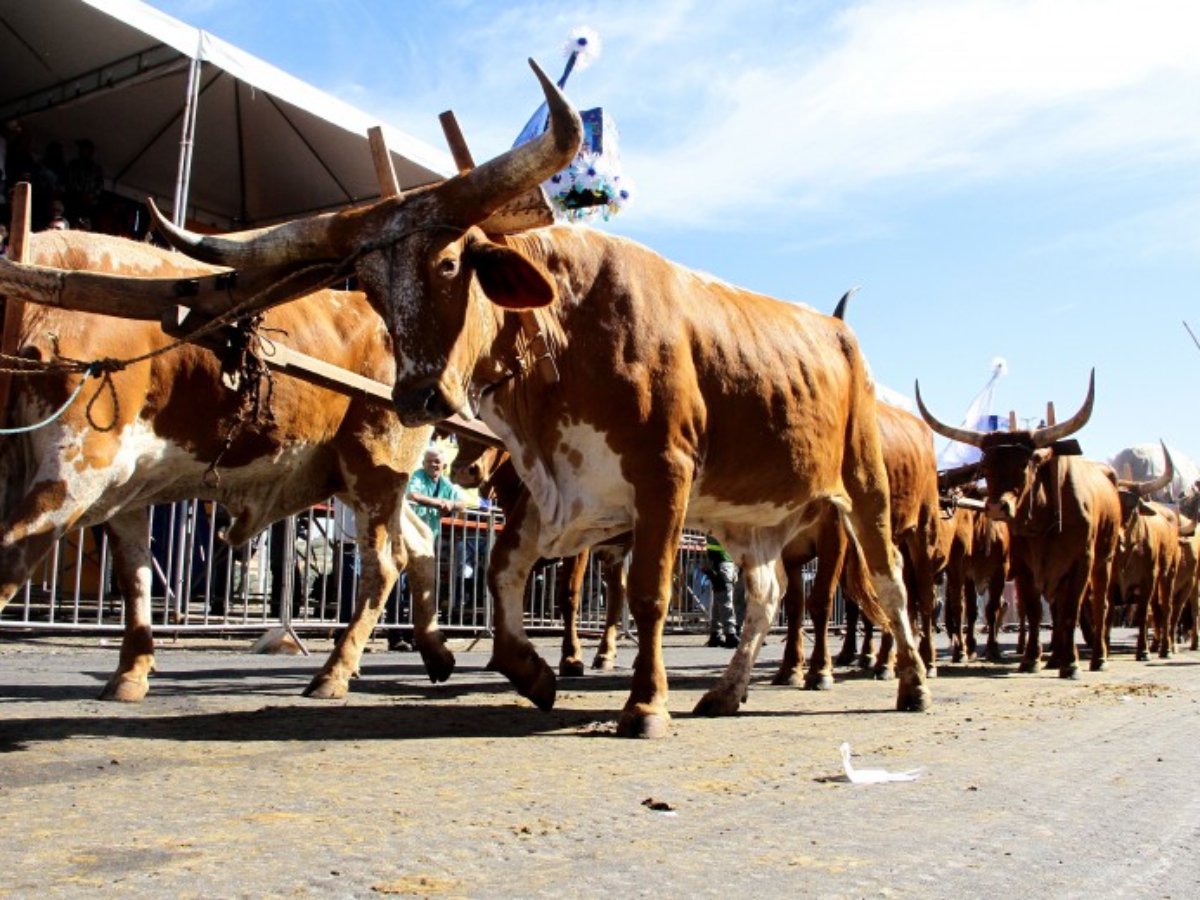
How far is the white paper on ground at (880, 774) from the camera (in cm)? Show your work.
Edges: (838, 748), (919, 777)
Actual size ≈ 29.1 cm
Size in the image = √((919 - 838)² + (777 - 748)²) = 86 px
Focal length ≈ 1220 px
Distance = focal length · actual size / size in the image = 1220 · 29.1 / 86 = 412.8 cm
